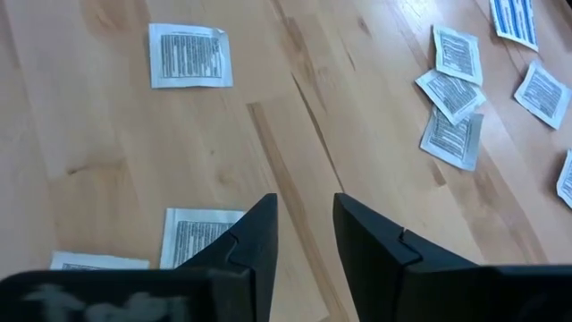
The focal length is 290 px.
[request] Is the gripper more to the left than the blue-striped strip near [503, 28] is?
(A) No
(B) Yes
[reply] (B) Yes
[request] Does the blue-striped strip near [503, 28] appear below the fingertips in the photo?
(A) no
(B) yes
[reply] (A) no
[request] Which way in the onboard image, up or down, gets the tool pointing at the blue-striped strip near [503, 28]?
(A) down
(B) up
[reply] (B) up
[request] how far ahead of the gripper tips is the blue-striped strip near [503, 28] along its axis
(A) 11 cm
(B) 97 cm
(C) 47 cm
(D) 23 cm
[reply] (D) 23 cm
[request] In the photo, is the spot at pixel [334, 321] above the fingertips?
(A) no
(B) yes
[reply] (A) no
